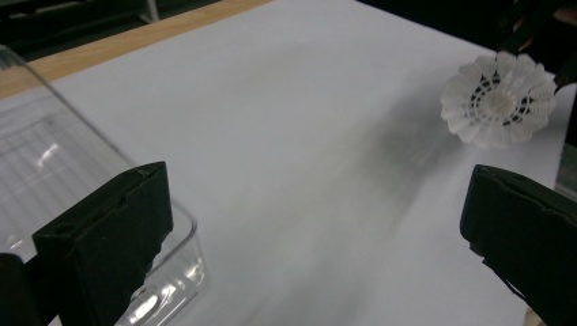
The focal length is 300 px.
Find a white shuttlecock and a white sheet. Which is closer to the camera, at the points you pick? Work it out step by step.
White shuttlecock: at (497, 98), depth ≈ 20.7 cm
White sheet: at (281, 105), depth ≈ 34.8 cm
Comparison: 20.7 < 34.8
Answer: white shuttlecock
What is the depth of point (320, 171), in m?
0.285
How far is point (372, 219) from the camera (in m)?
0.255
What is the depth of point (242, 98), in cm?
34.9
